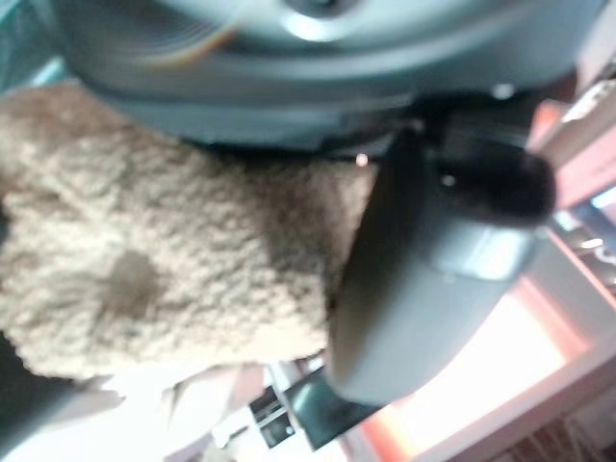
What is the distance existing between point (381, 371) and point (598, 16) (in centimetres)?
8.0

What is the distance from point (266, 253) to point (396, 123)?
0.043 meters

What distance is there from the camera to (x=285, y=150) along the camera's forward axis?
0.073 m

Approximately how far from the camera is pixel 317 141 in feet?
0.224

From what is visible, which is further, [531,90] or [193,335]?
[193,335]

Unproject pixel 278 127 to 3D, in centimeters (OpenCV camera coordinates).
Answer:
(-0.9, -2.5, 6.4)

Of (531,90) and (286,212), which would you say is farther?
(286,212)

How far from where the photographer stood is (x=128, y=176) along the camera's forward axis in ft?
0.235

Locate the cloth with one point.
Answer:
(144, 260)

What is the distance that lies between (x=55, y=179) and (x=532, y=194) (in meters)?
0.104

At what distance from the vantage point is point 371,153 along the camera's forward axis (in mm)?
73

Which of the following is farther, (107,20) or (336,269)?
(336,269)

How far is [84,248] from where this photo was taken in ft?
0.249

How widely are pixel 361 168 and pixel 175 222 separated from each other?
0.050 metres

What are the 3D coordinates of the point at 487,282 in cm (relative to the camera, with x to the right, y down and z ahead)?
(3.0, 0.7, 5.2)

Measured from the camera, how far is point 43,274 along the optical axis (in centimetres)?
7.7

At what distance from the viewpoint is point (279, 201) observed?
7.6 cm

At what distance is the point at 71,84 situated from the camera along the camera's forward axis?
76 mm
